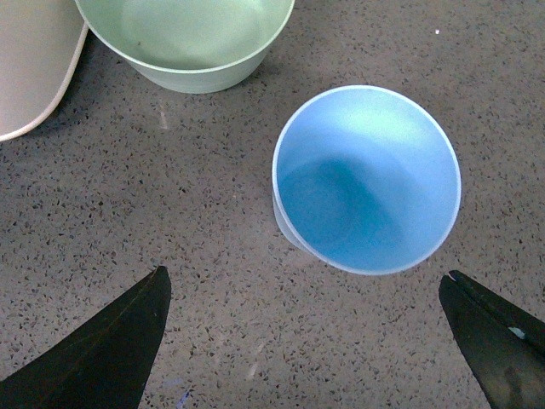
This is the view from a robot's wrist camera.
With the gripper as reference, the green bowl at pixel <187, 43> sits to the left.
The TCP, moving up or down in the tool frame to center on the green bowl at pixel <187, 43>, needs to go 5.3 centimeters up.
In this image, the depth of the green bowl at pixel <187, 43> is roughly 22.2 centimeters.
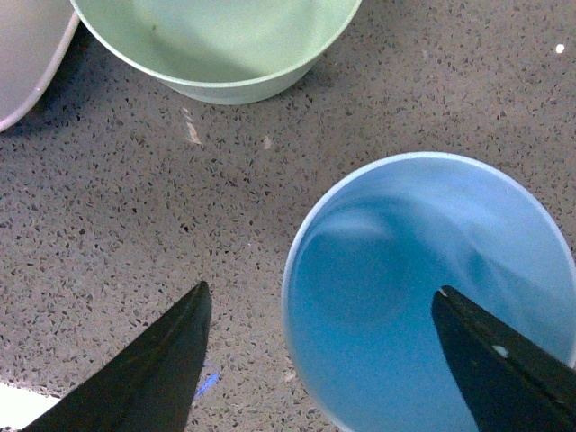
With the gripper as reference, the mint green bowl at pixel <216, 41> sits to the left.
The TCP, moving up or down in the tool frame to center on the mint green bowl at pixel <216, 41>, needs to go 5.8 centimeters up.
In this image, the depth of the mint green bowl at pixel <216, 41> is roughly 17.7 centimeters.
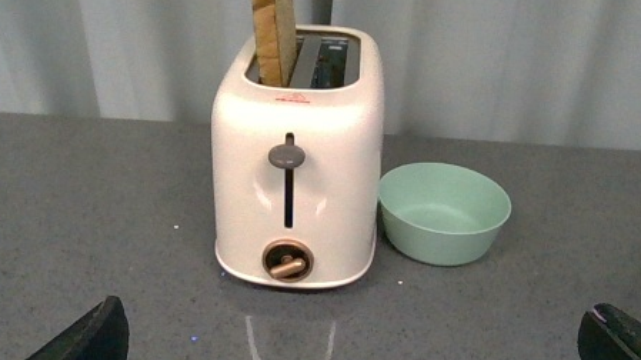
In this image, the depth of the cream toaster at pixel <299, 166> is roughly 37.4 centimeters.
